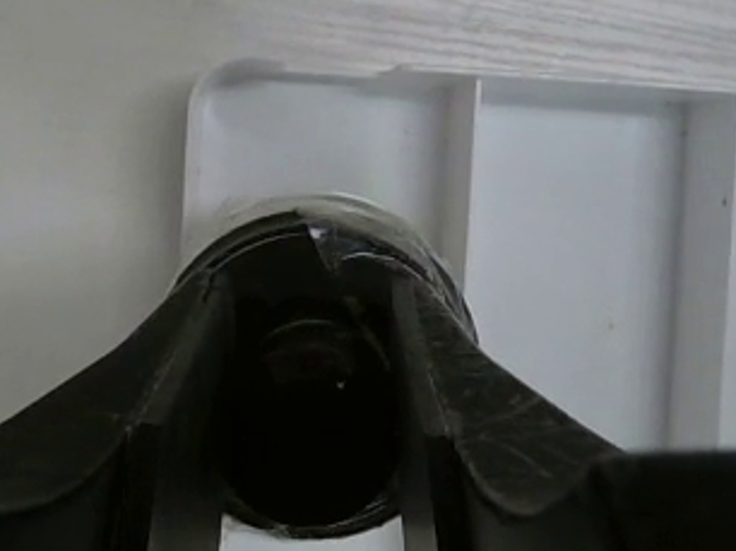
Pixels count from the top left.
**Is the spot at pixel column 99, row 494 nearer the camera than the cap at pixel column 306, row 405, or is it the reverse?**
spot at pixel column 99, row 494

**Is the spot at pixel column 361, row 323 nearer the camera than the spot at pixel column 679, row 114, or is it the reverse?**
spot at pixel column 361, row 323

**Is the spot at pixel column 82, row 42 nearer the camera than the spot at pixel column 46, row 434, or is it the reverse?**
spot at pixel column 46, row 434

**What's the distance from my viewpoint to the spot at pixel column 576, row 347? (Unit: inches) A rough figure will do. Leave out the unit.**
12

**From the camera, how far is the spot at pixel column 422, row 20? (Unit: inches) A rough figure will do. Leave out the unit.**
11

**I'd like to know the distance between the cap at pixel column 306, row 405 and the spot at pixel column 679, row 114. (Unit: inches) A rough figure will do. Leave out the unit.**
8

